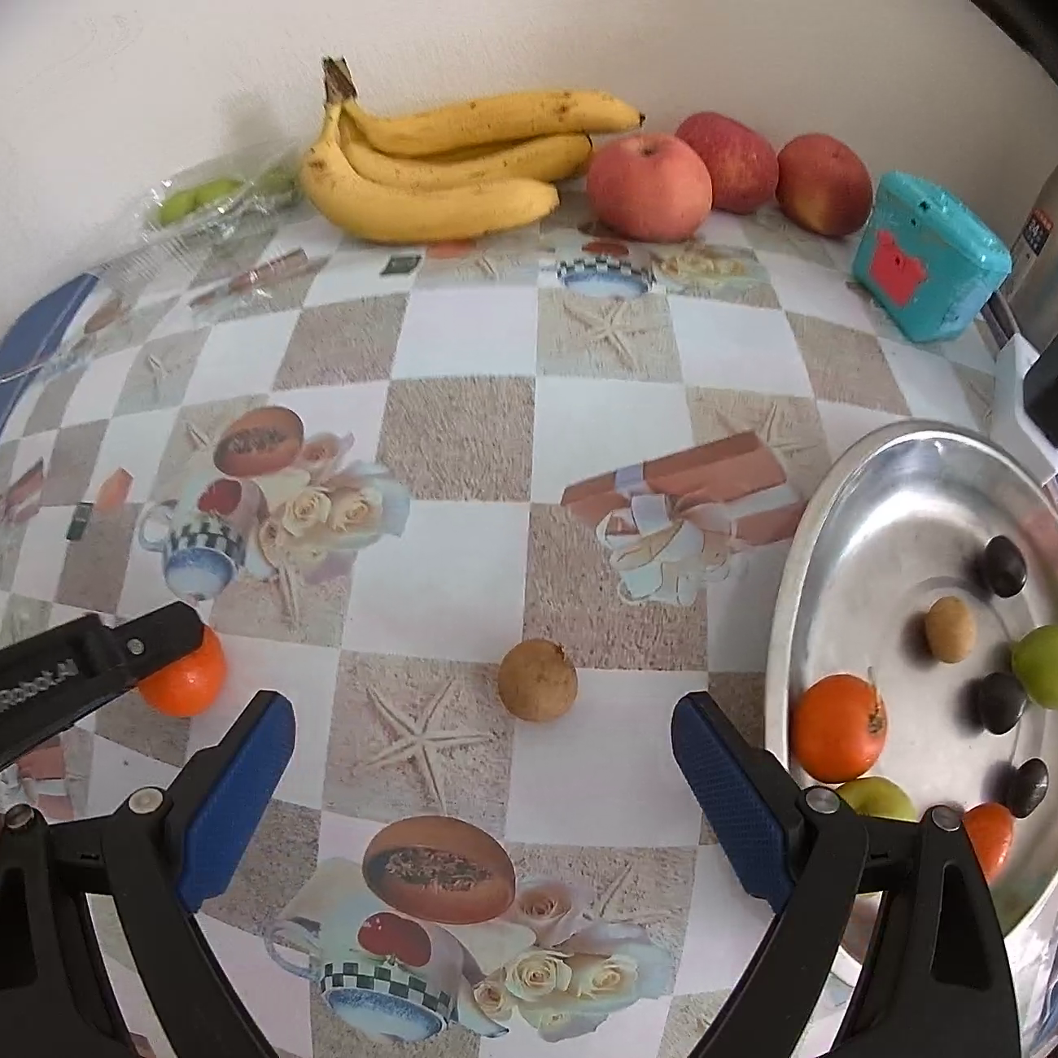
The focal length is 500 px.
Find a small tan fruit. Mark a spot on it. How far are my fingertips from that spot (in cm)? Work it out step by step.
Where the fingertips would meet: at (483, 697), depth ≈ 12.9 cm
Small tan fruit: at (538, 677), depth ≈ 14.3 cm
Ahead = object depth − fingertip depth = 14.3 − 12.9 = 1.4 cm
Right of the fingertips ≈ 1.6 cm
Down from the fingertips ≈ -0.2 cm
Distance = √(ahead² + right² + down²) = √(1.4² + 1.6² + (-0.2)²) = 2.1 cm
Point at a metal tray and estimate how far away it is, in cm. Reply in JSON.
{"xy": [895, 531], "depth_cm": 15.7}
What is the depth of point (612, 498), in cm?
18.3
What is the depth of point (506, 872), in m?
0.142
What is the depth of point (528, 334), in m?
0.214
